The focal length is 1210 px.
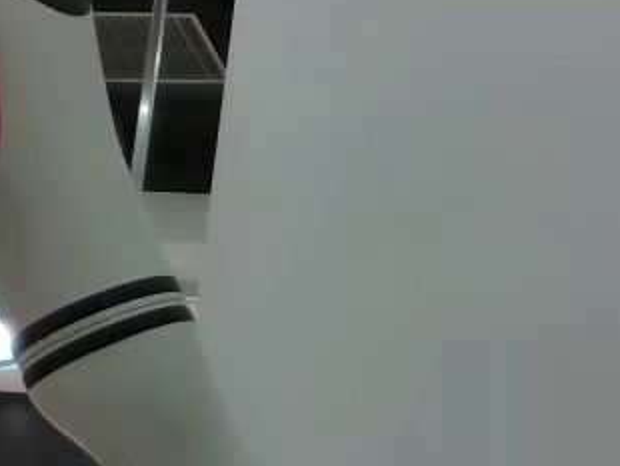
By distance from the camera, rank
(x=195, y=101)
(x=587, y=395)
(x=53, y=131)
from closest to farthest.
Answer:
(x=53, y=131) < (x=587, y=395) < (x=195, y=101)

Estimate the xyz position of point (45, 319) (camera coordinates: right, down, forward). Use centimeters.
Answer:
(-9.5, 3.1, 43.4)

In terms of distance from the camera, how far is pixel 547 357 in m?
0.78

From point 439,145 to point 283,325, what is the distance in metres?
0.16

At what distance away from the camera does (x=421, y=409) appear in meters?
0.78

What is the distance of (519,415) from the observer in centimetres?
77.0

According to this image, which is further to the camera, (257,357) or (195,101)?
(195,101)

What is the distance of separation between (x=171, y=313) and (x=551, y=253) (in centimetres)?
40.4

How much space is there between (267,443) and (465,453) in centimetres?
13.0

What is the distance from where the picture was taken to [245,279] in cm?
82.7

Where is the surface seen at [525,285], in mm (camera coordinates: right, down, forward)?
(141, 34, 790)

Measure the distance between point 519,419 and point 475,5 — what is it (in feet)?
0.94

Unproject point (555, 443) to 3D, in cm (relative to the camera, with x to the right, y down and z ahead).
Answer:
(15.6, 13.3, 76.1)

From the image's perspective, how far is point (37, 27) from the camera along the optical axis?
1.384 ft

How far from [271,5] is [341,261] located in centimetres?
19.6

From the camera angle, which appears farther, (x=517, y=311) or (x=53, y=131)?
(x=517, y=311)

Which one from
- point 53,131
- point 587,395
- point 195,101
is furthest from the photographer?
point 195,101

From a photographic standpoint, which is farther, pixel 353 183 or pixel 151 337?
pixel 353 183

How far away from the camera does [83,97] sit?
17.40 inches

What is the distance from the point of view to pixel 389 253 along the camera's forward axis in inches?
31.98

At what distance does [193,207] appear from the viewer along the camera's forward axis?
3.65 metres

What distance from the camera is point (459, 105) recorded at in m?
0.83

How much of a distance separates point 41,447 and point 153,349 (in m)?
3.70
